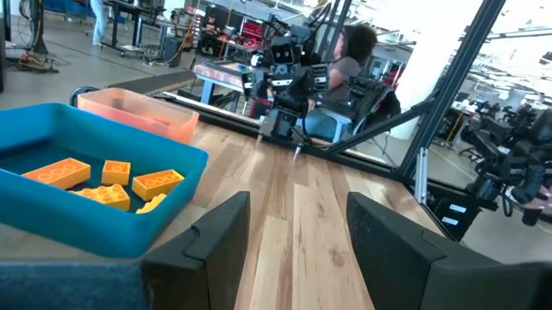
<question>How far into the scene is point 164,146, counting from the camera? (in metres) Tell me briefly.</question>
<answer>Looks like 0.42 m.</answer>
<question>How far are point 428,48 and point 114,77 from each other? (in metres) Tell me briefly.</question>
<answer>About 3.72 m, straight-line.</answer>
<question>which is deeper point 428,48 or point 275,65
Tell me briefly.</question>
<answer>I think point 428,48.</answer>
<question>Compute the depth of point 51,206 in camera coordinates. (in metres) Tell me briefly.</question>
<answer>Estimated at 0.25 m.</answer>
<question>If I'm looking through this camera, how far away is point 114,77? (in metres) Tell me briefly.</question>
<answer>Approximately 3.07 m.</answer>
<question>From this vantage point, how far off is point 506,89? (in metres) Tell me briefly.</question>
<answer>About 3.44 m.</answer>
